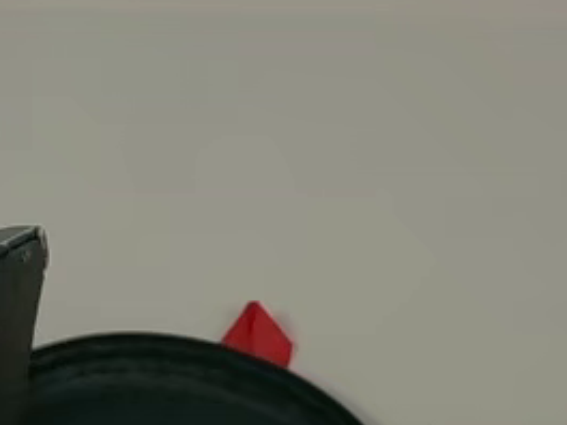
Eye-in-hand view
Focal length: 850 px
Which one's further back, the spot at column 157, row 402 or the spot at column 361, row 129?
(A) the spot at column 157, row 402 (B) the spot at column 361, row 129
(B) the spot at column 361, row 129
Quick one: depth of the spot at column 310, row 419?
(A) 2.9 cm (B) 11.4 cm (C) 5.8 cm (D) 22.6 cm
(D) 22.6 cm
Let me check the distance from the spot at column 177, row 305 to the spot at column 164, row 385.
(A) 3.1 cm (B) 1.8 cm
(A) 3.1 cm
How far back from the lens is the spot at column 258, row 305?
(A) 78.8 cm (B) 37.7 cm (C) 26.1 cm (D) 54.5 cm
(C) 26.1 cm
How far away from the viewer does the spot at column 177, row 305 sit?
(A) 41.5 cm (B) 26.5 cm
(B) 26.5 cm
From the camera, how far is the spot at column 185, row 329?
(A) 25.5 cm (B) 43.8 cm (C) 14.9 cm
(A) 25.5 cm
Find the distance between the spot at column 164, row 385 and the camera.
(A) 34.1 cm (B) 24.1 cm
(B) 24.1 cm
